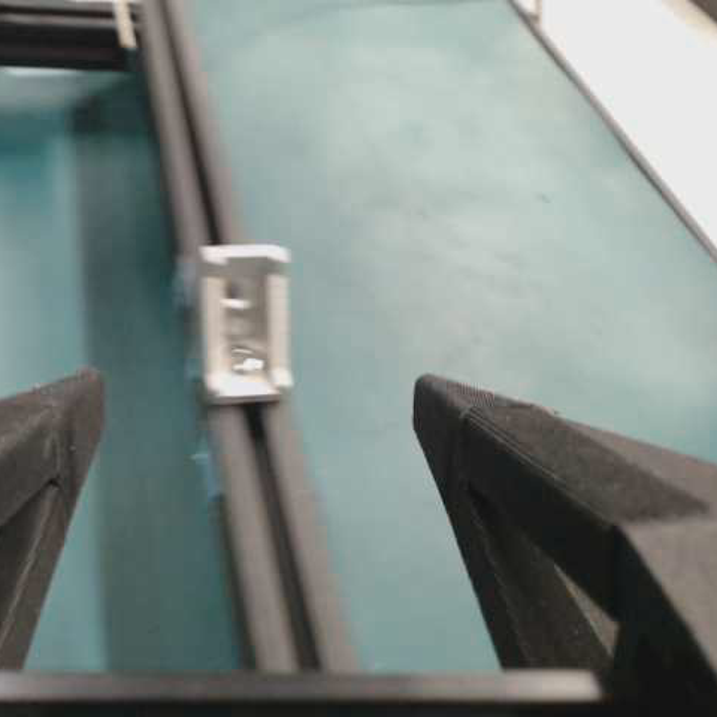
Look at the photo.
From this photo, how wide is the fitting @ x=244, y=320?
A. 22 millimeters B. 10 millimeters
A.
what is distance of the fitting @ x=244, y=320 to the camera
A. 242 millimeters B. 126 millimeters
A.
